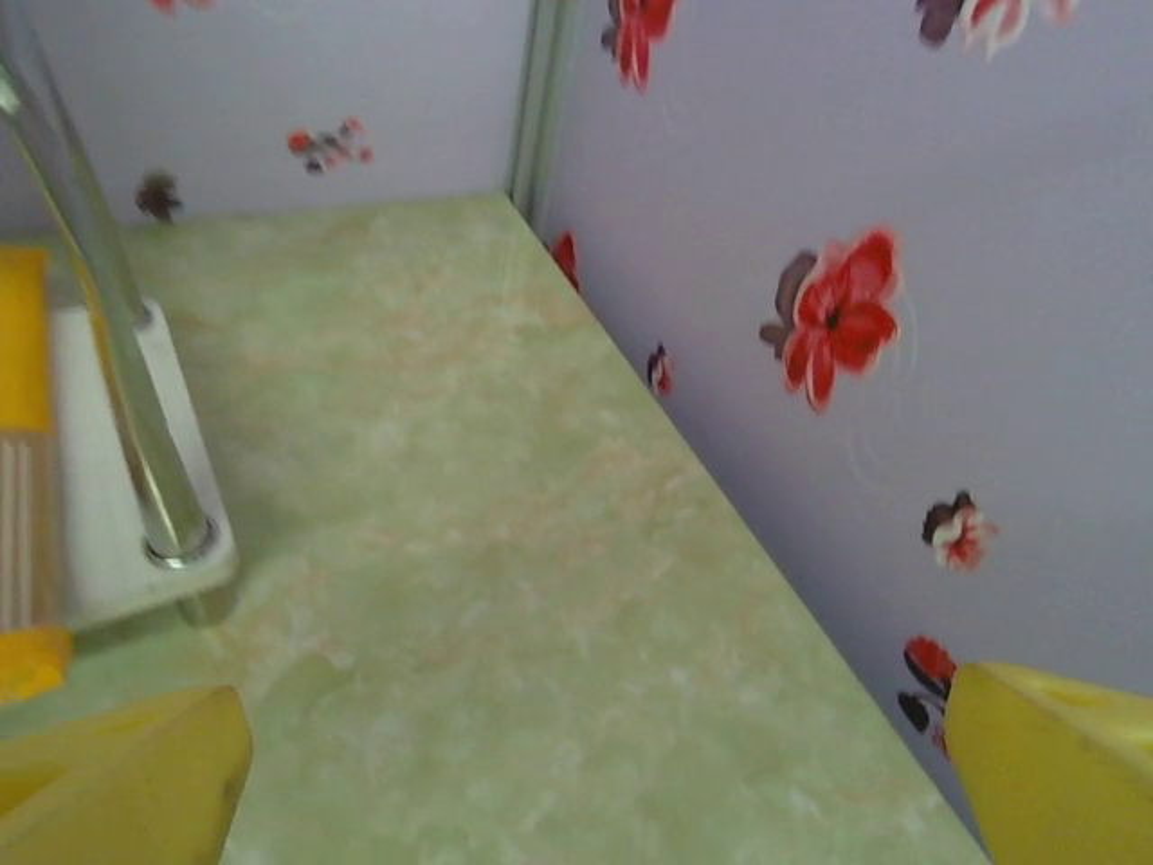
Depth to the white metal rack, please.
11.7 inches.
